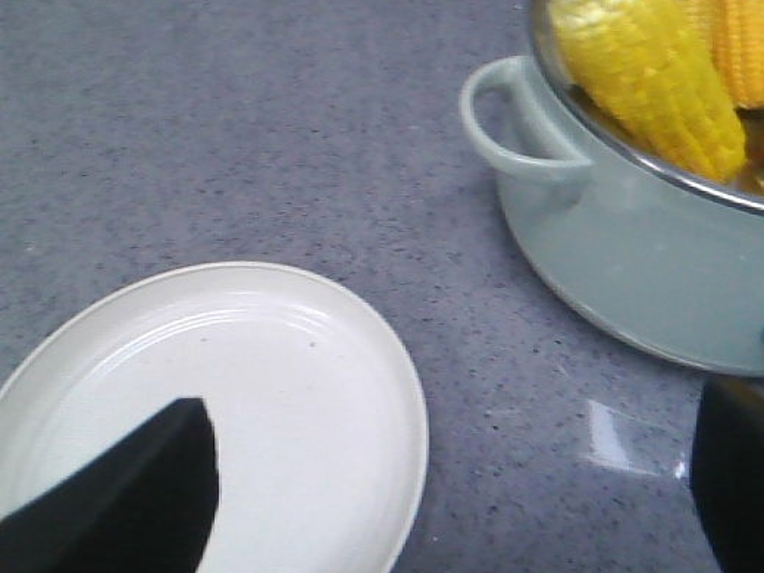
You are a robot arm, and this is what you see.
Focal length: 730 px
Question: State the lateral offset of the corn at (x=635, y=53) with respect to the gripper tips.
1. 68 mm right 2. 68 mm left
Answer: 1

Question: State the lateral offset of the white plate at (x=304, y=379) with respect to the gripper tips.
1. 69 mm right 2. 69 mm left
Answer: 2

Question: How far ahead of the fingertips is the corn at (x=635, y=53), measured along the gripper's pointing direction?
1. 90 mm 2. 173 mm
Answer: 2

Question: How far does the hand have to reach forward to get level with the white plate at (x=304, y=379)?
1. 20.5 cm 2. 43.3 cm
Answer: 1

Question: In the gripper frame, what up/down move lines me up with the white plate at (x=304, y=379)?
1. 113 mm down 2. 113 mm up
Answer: 1

